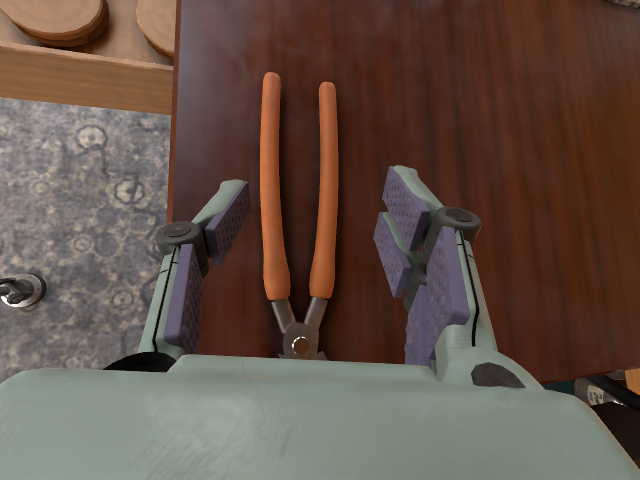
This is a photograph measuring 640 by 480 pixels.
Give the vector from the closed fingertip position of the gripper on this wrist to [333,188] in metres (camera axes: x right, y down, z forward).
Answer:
(0.012, -0.025, 0.062)

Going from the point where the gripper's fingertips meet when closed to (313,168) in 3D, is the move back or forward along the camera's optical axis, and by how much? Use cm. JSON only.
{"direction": "forward", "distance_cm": 7.6}

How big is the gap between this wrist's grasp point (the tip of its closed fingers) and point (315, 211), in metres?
0.07

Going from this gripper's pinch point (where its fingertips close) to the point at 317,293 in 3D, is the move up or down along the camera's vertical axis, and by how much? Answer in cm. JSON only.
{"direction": "down", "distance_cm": 4.9}

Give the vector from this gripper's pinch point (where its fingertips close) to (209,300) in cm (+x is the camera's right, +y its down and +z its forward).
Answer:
(-7.2, 5.3, 4.6)

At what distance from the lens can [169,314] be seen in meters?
0.07

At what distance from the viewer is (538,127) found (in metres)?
0.27

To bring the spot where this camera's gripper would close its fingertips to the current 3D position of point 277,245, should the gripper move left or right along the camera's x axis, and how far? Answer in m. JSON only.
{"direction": "left", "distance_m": 0.026}

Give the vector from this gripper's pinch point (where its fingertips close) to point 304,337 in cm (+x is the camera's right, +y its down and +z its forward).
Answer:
(-0.8, 7.8, 4.4)

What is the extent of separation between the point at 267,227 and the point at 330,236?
44 millimetres

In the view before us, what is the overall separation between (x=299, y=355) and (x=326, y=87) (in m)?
0.20

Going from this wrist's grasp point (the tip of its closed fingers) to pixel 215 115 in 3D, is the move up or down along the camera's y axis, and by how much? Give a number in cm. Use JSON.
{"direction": "up", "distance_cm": 7.9}

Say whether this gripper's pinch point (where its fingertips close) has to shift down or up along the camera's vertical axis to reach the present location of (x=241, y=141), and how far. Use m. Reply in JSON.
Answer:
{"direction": "up", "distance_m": 0.061}

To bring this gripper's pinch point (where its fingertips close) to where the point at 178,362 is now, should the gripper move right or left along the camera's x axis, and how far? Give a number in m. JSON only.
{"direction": "left", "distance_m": 0.021}

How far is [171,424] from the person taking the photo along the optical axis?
3.1 centimetres

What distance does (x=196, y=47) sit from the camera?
0.20 m

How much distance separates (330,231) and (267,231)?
0.04 metres

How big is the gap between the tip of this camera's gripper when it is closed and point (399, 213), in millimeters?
41

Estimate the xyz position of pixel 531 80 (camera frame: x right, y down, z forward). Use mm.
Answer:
(224, -169, 277)

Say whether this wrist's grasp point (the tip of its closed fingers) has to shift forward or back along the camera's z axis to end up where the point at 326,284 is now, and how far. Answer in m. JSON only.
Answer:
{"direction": "forward", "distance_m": 0.050}
